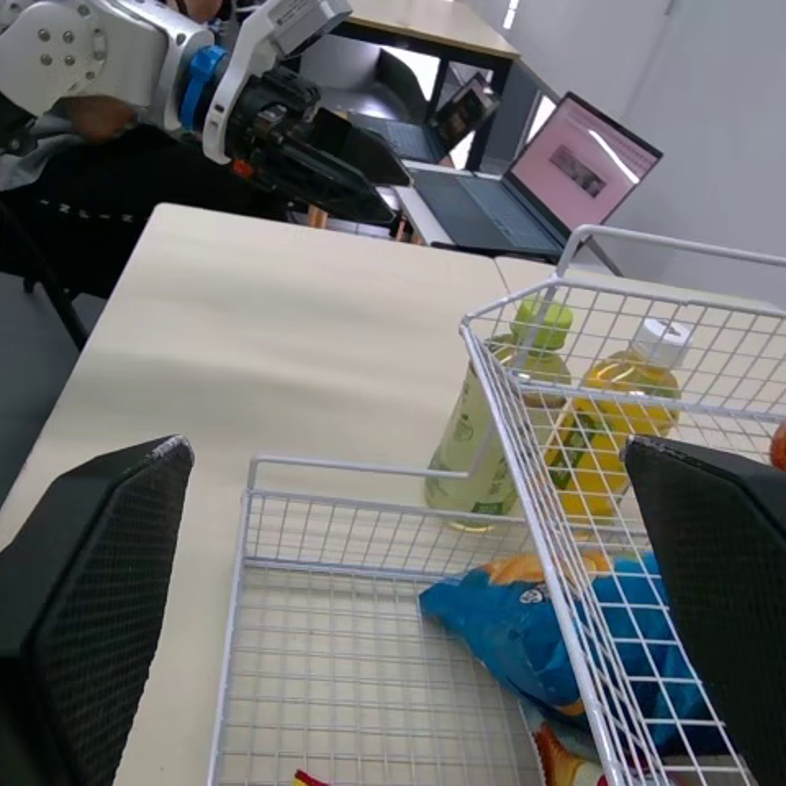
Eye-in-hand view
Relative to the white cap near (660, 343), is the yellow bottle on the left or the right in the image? Left.
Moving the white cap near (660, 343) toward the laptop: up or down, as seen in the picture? Up.
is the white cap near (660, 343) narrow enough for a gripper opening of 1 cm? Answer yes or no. No.
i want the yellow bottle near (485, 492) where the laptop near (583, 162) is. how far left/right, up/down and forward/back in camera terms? Right 30.6 cm; up 45.2 cm; forward 72.1 cm.
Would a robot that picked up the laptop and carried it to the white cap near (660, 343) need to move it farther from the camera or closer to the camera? Closer.
